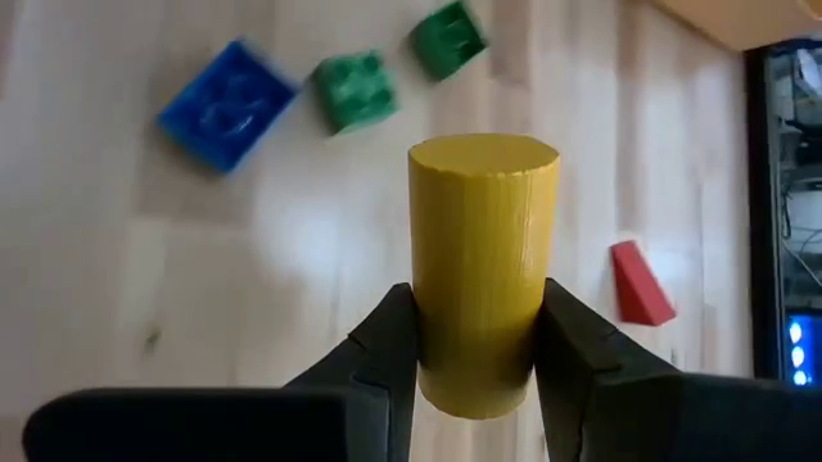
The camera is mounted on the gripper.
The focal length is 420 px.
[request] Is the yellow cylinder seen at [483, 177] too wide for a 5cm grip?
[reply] No
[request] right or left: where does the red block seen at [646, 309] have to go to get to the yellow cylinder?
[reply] Left
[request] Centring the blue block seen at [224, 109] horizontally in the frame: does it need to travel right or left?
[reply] Right
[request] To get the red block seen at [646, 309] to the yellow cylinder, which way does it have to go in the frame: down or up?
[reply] Up
